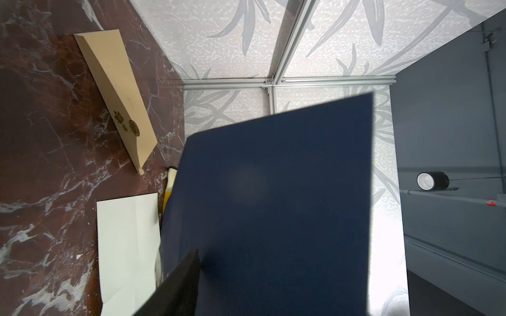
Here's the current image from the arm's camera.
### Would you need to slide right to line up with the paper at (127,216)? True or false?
False.

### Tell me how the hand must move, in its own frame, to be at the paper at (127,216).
Left: 22.1 cm, then down: 14.2 cm, then forward: 17.4 cm.

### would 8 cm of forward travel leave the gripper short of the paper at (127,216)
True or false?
True.

